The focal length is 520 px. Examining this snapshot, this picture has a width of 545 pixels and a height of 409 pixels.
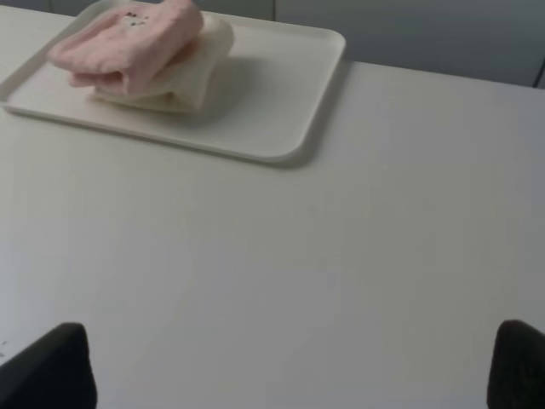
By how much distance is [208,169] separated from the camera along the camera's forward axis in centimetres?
52.4

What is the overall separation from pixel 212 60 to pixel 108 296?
30.0cm

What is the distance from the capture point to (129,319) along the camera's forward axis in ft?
1.35

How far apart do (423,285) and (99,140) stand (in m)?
0.36

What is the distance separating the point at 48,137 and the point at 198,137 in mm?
158

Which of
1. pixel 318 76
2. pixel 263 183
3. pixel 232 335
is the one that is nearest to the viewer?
pixel 232 335

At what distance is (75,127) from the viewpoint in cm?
56.9

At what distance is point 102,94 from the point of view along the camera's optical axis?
1.949 ft

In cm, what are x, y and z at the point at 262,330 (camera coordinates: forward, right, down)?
(40.4, -0.9, 9.6)

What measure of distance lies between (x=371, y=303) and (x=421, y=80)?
0.32 metres

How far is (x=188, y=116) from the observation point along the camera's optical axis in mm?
590

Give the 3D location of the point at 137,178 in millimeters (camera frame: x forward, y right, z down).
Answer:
(517, -136, -27)

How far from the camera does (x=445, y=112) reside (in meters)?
0.58

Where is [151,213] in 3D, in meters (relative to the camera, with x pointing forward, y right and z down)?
(0.485, -0.115, 0.007)

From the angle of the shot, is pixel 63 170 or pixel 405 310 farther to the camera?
pixel 63 170

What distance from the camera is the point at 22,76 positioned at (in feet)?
2.07

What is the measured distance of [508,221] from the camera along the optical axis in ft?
1.56

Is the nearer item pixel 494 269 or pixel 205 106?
pixel 494 269

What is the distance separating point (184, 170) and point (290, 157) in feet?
0.36

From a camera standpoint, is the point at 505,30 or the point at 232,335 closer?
the point at 232,335

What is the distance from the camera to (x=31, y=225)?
18.69 inches

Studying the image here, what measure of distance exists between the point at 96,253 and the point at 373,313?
0.24m

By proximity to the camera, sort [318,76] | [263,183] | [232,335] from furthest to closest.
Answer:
1. [318,76]
2. [263,183]
3. [232,335]
